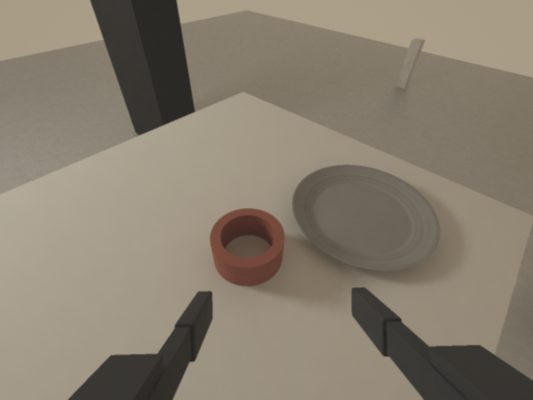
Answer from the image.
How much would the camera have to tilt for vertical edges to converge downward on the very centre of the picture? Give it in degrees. Around 46 deg.
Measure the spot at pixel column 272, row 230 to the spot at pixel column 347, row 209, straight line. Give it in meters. Around 0.16 m.
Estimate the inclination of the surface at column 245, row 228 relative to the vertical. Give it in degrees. Around 0 deg.
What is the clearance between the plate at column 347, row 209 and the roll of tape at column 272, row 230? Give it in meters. Around 0.04 m.
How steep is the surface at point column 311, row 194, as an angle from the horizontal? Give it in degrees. Around 21 deg.
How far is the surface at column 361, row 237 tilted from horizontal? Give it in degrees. Around 0 deg.
